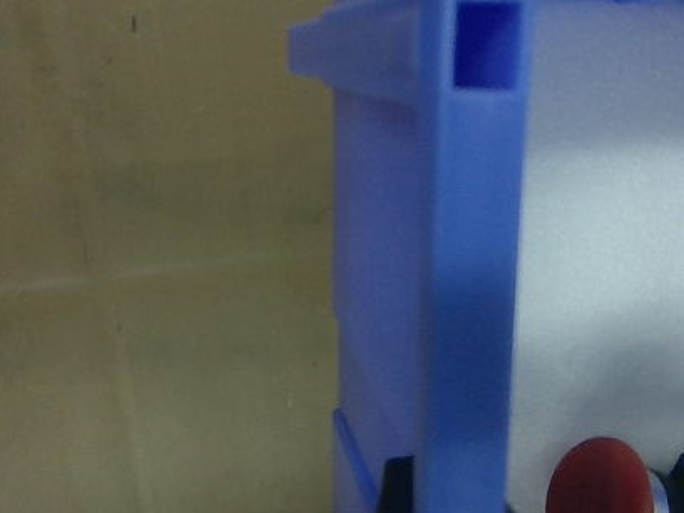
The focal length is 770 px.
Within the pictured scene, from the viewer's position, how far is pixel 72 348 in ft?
1.210

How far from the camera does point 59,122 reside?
0.334 metres

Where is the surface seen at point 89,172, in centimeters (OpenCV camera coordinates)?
(-11.0, -3.7, 34.3)

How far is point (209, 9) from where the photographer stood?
327mm

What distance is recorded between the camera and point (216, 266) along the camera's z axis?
364 millimetres

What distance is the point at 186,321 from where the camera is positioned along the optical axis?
37.1cm

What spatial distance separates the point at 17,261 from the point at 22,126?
6.1 centimetres

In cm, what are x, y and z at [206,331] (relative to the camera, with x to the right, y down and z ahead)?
(-6.4, 3.6, 37.4)

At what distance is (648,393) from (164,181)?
0.724 feet

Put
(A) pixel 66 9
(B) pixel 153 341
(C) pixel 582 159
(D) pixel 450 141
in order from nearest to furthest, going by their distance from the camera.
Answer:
(D) pixel 450 141 → (C) pixel 582 159 → (A) pixel 66 9 → (B) pixel 153 341

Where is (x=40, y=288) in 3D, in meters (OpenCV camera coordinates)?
(-0.135, 0.014, 0.357)

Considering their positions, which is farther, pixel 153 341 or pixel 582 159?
pixel 153 341

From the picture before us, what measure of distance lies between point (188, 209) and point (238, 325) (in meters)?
0.062

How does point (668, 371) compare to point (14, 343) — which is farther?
point (14, 343)

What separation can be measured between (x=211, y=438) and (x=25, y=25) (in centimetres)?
20.9

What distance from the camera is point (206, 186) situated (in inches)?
13.83

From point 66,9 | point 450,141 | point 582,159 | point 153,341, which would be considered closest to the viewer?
point 450,141

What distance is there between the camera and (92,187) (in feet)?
1.133

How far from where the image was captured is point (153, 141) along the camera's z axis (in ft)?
1.122

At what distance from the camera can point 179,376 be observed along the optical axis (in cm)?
38.0

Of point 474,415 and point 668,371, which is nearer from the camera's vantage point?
point 474,415

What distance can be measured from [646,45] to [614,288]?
68 mm
